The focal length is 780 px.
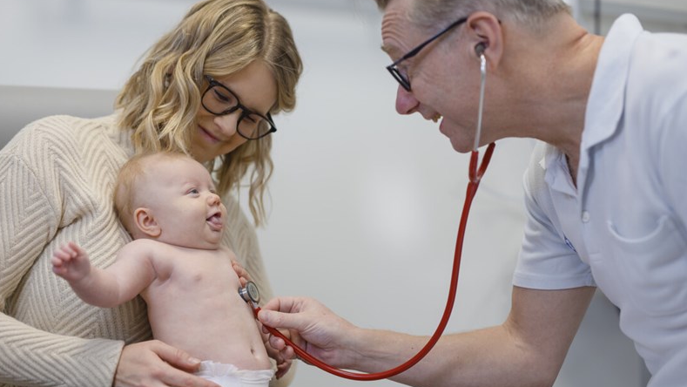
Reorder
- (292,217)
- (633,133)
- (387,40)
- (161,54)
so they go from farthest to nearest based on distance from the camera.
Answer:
(292,217) > (161,54) > (387,40) > (633,133)

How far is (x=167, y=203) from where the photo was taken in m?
1.44

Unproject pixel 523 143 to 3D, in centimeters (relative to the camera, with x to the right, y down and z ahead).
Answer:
(60, -17, 261)

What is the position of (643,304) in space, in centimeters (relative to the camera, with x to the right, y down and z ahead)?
(47, 17, 122)

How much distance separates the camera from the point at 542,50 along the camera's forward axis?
4.08ft

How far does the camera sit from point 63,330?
1402mm

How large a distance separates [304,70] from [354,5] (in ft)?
0.86

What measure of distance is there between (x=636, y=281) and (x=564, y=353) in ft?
1.30

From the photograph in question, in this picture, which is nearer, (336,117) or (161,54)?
(161,54)

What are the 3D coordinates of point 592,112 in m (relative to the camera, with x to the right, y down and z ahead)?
(0.38, -0.12, 1.19)

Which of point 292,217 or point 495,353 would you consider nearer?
point 495,353

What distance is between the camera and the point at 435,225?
2.47 meters

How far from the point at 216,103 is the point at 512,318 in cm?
74

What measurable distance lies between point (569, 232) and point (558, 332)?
26cm

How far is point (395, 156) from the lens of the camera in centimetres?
242

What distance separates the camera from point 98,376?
1.31 meters

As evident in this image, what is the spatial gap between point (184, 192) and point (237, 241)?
0.37 meters

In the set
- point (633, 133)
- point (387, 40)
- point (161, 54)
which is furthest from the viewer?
point (161, 54)

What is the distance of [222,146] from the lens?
5.57ft

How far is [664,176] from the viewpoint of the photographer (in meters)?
1.09

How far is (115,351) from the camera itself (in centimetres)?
133

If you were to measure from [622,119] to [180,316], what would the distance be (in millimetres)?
813

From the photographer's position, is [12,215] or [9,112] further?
[9,112]
